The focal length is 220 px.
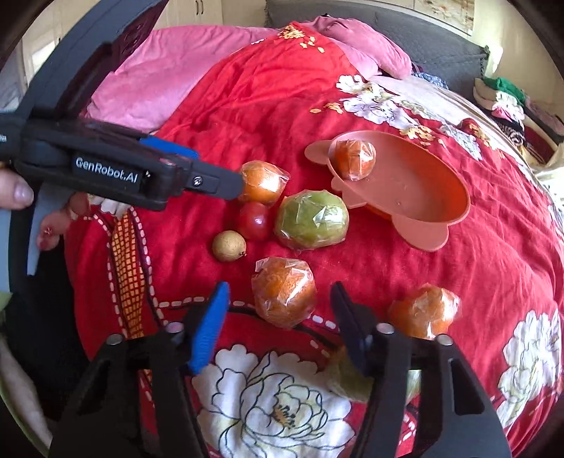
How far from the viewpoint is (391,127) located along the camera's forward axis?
0.867ft

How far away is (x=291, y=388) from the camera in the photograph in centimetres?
9.6

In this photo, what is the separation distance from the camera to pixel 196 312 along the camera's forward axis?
0.280ft

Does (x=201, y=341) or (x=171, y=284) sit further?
(x=171, y=284)

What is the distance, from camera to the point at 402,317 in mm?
101

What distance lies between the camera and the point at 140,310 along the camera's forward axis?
0.389 ft

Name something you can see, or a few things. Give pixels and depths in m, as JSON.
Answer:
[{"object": "red floral quilt", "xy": [247, 105], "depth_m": 0.311}, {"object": "small brown round fruit", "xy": [228, 245], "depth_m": 0.144}, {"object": "plastic-wrapped orange", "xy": [283, 296], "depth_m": 0.103}, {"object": "large wrapped green fruit", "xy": [311, 218], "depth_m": 0.133}, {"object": "red tomato-like fruit", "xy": [253, 220], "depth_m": 0.150}, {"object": "salmon-pink oval tray", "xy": [441, 197], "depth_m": 0.170}]

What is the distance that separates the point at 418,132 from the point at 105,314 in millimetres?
434

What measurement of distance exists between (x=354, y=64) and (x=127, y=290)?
68.2cm

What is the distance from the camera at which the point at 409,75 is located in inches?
28.92

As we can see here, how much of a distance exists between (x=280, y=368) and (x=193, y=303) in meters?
0.07

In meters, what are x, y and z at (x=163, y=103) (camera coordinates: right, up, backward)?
(-0.191, 0.211, -0.272)

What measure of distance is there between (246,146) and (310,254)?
0.15m

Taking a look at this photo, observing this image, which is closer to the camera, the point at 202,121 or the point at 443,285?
the point at 443,285

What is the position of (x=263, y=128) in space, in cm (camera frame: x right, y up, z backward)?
(-2.0, 13.3, -25.5)

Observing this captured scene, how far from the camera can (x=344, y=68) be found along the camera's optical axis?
386mm

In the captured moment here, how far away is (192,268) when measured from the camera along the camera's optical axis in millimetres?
138

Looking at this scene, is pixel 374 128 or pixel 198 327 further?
pixel 374 128
